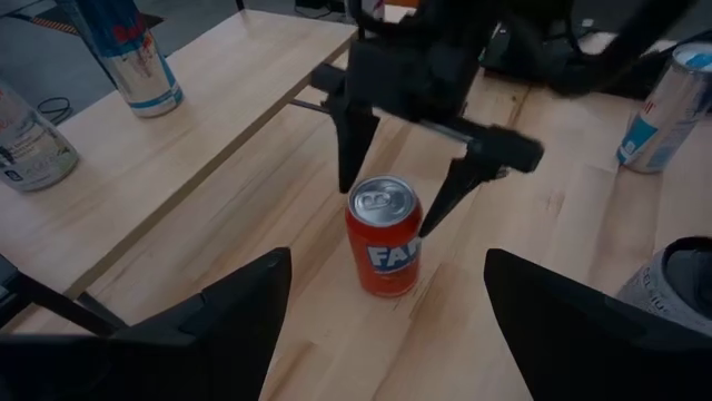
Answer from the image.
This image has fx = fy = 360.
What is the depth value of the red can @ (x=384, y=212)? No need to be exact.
Roughly 0.28 m.

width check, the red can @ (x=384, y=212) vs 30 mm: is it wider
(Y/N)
Y.

